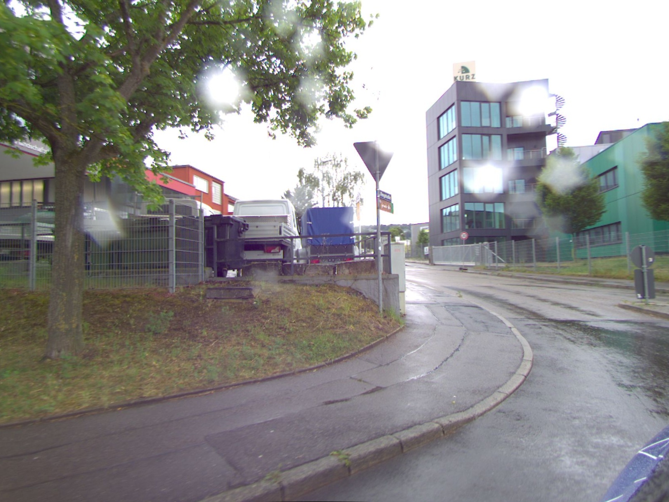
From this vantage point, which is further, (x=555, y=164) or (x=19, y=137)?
(x=555, y=164)

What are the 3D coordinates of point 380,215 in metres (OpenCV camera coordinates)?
(0.79, -0.59, 7.24)

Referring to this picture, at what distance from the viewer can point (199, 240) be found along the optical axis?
7.83 metres

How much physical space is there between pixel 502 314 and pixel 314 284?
12.9ft

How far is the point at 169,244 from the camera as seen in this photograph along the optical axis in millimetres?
8477

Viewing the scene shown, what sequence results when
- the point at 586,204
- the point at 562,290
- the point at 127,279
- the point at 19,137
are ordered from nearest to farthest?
the point at 19,137
the point at 127,279
the point at 562,290
the point at 586,204

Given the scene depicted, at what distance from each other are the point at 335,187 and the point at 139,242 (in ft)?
124

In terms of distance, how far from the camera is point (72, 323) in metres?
6.06

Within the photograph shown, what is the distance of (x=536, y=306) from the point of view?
10874 mm

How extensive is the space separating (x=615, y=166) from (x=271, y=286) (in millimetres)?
33970

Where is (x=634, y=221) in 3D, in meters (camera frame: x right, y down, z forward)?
(20.70, -1.93, 29.55)

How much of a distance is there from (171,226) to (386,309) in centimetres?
395

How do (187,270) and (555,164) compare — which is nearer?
(187,270)

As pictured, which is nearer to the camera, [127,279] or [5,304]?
[5,304]

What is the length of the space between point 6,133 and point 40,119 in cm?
249

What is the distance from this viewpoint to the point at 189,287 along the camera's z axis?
725 cm

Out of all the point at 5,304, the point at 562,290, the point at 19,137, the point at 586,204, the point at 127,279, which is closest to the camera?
the point at 5,304

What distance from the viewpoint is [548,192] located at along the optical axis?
3024cm

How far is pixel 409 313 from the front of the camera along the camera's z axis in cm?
839

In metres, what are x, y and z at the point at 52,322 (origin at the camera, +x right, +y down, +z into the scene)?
(-3.43, 0.83, 4.92)

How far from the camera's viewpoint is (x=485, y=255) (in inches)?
1477

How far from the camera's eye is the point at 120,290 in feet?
22.7

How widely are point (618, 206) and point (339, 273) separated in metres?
32.0
